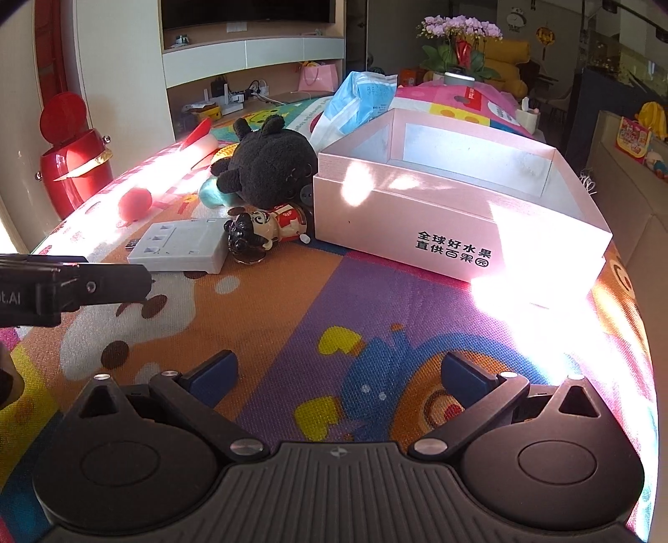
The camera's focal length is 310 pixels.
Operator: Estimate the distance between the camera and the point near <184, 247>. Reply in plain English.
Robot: The distance from the camera to the point near <184, 247> is 20.0 centimetres.
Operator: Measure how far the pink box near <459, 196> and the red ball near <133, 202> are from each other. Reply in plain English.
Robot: The distance of the pink box near <459, 196> from the red ball near <133, 202> is about 28.6 centimetres.
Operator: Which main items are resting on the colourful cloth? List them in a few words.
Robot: Pink box, black plush toy, white case, small figurine, blue-and-white packet, pinkish-red ball
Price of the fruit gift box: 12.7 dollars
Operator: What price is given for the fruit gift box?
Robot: 12.7 dollars
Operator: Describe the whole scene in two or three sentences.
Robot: A black gripper reaches over a surface covered with a brightly coloured cartoon-print cloth, where an open pink box sits near a black plush toy, a small figurine and a white case. Bright sunlight falls across parts of the cloth and the box. Behind are a red bin, a white shelf unit below a dark screen, and a plant with purple flowers.
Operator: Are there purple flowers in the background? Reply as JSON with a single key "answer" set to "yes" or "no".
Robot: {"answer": "yes"}
